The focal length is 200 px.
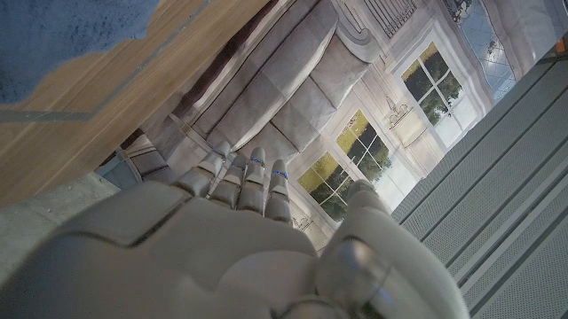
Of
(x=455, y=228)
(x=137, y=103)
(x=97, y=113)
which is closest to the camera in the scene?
(x=97, y=113)

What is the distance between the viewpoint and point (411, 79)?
723 millimetres

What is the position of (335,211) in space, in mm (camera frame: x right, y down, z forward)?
(210, 164, 741)

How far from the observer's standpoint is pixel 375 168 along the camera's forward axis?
0.753 metres

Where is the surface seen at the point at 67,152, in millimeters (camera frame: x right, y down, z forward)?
(-402, -20, 372)

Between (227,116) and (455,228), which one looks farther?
(455,228)

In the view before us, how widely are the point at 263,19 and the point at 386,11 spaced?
0.420 metres

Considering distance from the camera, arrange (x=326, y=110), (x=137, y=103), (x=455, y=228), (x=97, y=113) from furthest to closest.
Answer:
1. (x=455, y=228)
2. (x=326, y=110)
3. (x=137, y=103)
4. (x=97, y=113)

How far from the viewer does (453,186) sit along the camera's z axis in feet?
4.628

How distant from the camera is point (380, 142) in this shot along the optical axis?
75.2cm

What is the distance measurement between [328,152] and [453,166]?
4.677 feet

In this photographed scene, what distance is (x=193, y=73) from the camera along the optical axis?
22.22 inches

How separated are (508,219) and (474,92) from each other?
0.829m

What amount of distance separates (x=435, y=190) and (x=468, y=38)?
1067 mm

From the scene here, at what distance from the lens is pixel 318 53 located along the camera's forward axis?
2.076 feet

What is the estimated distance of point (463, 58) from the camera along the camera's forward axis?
740mm

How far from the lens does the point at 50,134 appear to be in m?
0.289

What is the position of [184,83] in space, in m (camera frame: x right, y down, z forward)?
(-0.281, -0.219, 0.576)

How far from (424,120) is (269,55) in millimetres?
641

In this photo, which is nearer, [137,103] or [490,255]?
[137,103]

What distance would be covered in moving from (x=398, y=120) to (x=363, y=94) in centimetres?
18.0

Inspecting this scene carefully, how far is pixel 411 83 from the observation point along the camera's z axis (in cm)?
72.7

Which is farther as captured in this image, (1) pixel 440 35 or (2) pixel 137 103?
(1) pixel 440 35
